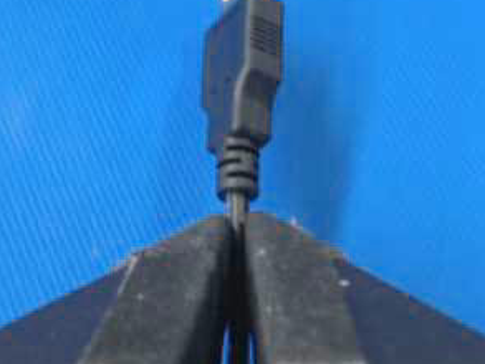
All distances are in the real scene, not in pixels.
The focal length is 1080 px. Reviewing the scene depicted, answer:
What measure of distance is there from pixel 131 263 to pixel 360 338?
0.119 feet

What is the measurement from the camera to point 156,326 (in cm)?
10.8

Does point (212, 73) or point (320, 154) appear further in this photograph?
point (320, 154)

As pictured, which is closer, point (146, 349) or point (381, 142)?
point (146, 349)

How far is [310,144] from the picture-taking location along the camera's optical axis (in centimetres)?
19.0

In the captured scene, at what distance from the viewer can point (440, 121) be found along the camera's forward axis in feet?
0.636

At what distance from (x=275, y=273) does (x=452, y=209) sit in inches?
2.71

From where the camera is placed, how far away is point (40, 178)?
18.4 centimetres

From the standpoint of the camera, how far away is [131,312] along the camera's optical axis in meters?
0.112

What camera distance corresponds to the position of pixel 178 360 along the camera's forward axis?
3.83 inches

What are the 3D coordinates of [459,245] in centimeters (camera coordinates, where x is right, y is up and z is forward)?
(3.7, -1.1, 18.3)

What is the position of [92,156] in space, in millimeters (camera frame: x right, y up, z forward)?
(-26, 4, 187)

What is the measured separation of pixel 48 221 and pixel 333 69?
0.192 feet

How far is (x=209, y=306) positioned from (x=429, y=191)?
0.241 feet

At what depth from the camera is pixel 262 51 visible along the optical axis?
15.2 cm

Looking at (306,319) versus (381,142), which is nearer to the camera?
(306,319)

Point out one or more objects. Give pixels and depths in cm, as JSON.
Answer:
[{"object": "plug", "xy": [242, 63], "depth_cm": 15.0}]

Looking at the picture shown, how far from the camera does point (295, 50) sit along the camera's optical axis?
19.9cm
